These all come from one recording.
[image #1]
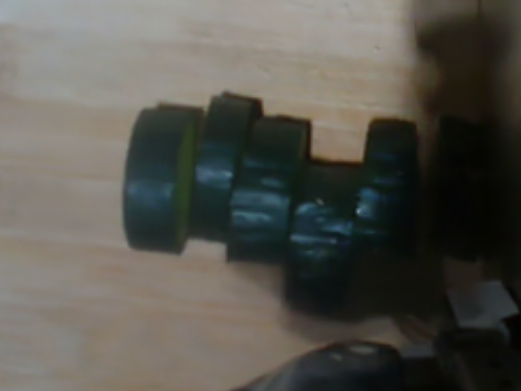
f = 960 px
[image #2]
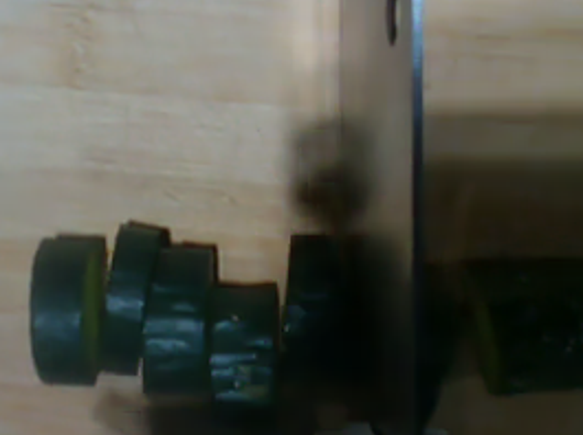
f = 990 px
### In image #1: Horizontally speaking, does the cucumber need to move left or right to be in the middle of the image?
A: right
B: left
A

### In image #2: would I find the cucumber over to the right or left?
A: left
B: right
A

